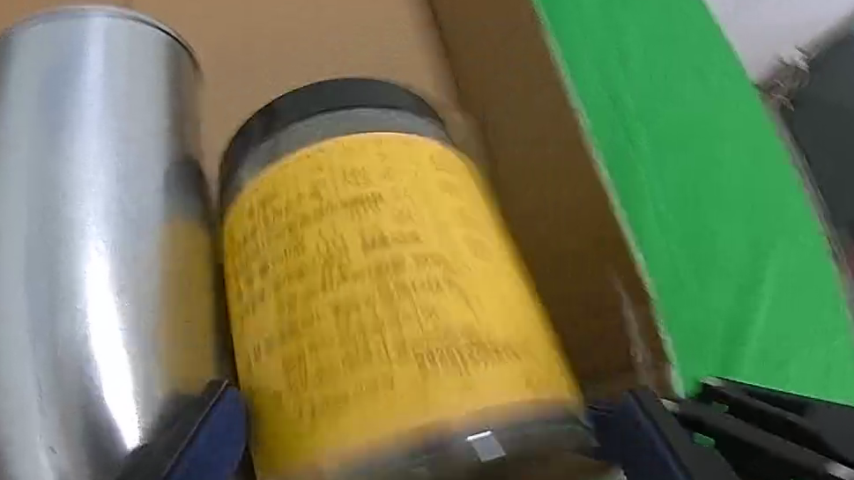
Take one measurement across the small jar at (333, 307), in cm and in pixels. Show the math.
True size ≈ 7.9 cm
Edges: (233, 344), (512, 242)
Size in pixels = √((512 − 233)² + (344 − 242)²) = 297 px
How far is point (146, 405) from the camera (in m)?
0.108
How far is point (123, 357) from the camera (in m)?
0.108
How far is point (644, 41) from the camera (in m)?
0.436
